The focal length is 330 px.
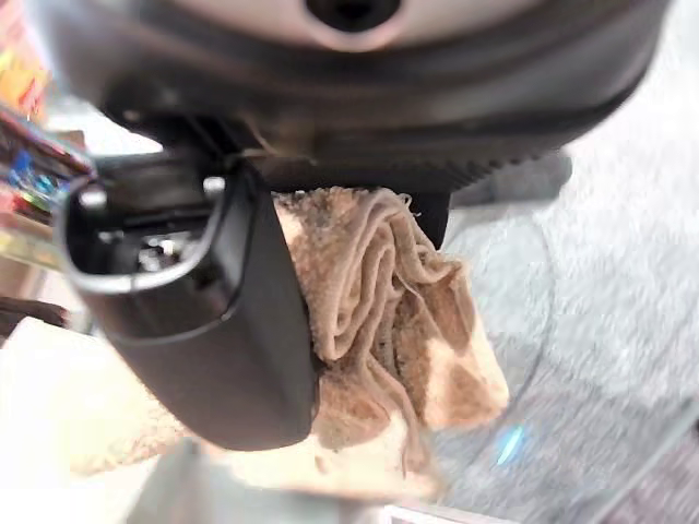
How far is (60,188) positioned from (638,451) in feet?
2.292

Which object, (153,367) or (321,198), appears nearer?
(153,367)

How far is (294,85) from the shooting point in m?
0.047

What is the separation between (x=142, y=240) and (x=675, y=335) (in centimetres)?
52.1

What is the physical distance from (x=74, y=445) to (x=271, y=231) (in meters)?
0.115

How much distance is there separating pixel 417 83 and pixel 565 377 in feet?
1.588

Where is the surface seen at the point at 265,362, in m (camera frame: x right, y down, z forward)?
(-0.016, 0.018, 0.067)

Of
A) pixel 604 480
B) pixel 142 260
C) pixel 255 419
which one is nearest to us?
pixel 142 260

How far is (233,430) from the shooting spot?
0.080 m

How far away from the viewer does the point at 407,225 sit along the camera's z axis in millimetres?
99

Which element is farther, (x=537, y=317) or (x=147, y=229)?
(x=537, y=317)

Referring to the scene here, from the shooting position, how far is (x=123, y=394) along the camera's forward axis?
117 millimetres

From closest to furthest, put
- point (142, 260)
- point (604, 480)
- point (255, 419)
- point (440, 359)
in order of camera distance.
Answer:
point (142, 260)
point (255, 419)
point (440, 359)
point (604, 480)

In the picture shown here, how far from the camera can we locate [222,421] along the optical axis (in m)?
0.076

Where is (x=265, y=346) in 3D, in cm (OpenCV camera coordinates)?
(-1.6, 1.4, 6.5)

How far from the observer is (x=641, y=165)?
42.7 cm

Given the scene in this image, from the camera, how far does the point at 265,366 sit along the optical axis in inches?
2.65

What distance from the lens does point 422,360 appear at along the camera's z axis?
0.114 meters

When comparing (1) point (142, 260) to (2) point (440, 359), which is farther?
(2) point (440, 359)

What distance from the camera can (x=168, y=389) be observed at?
65 millimetres

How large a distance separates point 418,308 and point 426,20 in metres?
0.084

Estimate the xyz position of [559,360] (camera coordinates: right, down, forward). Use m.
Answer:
(0.270, 0.112, 0.423)

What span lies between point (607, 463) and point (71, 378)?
0.501 m
